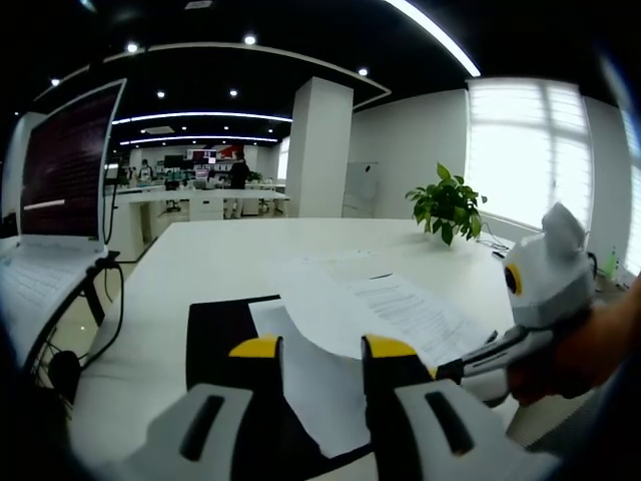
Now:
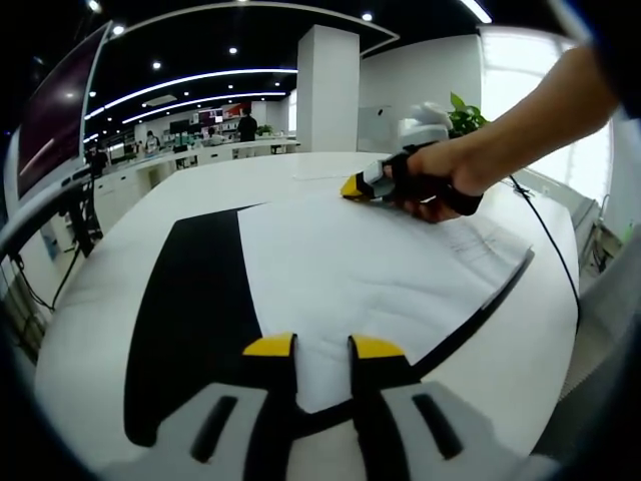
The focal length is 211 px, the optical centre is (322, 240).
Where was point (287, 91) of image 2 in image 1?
[279, 138]
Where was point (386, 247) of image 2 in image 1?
hidden
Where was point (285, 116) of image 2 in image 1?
[275, 163]
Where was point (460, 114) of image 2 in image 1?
[445, 186]
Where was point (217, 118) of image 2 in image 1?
[211, 159]
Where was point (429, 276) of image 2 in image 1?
hidden
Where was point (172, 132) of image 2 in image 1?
[166, 166]
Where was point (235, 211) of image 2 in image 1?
[246, 303]
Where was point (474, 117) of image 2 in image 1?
[458, 188]
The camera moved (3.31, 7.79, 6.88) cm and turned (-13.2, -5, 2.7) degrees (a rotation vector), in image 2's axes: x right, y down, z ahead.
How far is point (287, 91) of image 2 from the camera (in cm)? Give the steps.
In image 1: (279, 138)
Lens distortion: too large to triangulate
Depth ≈ 562.3 cm
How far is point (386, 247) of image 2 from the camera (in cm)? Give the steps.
In image 1: hidden, so can't triangulate
Depth ≈ 20.9 cm
